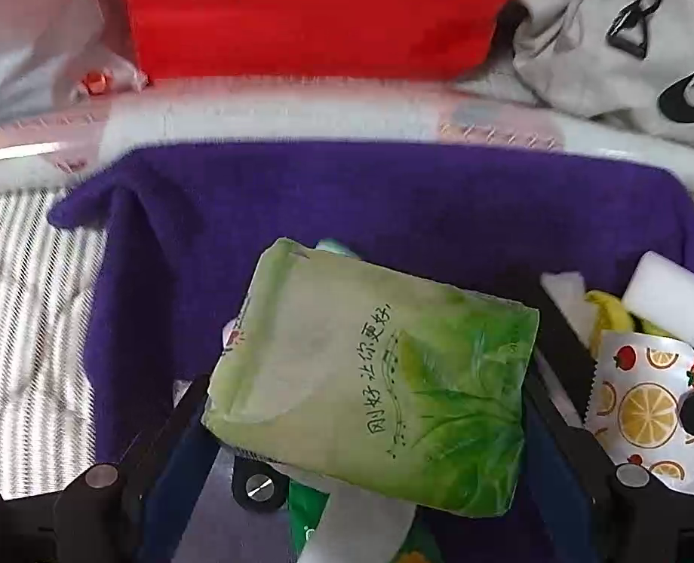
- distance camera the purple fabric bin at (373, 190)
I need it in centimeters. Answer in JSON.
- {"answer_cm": 21.6}
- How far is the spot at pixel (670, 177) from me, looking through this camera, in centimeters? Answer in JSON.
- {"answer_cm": 25.1}
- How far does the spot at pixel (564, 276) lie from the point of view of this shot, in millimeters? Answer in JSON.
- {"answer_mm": 219}
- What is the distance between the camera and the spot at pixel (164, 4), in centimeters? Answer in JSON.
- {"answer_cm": 20.8}
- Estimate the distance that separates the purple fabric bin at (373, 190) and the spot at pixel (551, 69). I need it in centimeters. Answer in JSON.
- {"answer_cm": 18.0}
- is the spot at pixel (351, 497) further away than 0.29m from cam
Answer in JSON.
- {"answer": false}
